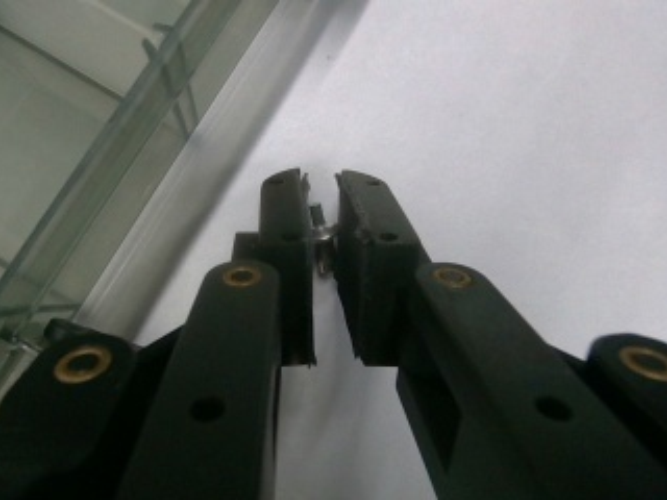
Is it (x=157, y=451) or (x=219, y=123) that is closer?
(x=157, y=451)

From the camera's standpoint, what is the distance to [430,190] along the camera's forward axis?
0.384ft

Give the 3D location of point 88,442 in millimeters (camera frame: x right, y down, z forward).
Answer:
(-28, 22, 49)

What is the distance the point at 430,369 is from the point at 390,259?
20 millimetres

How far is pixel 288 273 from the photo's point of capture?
8.4 cm

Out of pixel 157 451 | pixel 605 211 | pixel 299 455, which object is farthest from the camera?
pixel 605 211

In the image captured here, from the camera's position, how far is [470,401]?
2.43 inches

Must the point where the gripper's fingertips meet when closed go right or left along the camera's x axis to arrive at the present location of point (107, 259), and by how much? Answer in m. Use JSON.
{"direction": "left", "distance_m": 0.045}

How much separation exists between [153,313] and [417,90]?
8.6 centimetres

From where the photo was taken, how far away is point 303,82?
0.371ft

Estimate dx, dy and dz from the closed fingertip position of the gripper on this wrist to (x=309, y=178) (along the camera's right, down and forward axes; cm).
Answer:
(-0.1, -1.3, 0.3)

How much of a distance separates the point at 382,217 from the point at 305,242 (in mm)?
16

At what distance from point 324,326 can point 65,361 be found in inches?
2.29

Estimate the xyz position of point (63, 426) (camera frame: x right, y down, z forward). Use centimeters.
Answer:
(-3.2, 2.1, 5.0)

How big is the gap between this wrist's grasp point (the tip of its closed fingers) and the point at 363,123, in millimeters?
31

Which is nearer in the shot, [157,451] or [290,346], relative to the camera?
[157,451]

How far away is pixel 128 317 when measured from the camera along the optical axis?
0.10 m

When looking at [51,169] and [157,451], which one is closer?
[157,451]

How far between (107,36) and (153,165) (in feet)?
0.13

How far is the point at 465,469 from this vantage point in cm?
6.4

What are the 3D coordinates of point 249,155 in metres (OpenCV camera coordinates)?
(-0.021, -0.023, 0.108)

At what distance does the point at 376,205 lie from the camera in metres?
0.09

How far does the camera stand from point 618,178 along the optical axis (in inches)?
5.06

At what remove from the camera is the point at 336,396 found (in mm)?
107

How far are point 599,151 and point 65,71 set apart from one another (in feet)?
0.46

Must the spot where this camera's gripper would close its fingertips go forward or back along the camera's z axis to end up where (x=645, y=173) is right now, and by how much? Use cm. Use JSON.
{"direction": "forward", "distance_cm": 2.3}

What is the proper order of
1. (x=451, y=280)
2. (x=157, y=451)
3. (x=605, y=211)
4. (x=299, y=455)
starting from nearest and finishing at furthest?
(x=157, y=451) < (x=451, y=280) < (x=299, y=455) < (x=605, y=211)
